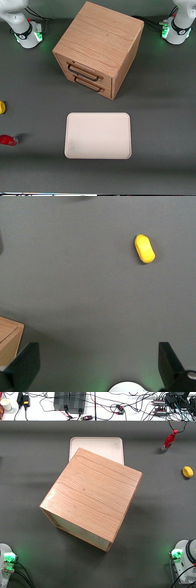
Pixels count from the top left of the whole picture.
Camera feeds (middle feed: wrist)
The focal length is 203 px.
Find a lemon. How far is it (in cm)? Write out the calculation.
Pixel: (144, 249)
Edge pixels: (138, 235), (149, 262)
Span in pixels = sqrt((149 - 138)^2 + (262 - 235)^2) = 29 px
True span ≈ 8.5 cm
Distance from the camera = focal length * true span / span in pixels = 203 * 8.5 / 29 = 59.5 cm
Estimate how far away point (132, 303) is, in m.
0.643
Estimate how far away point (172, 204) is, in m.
0.580
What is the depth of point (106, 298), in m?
0.638
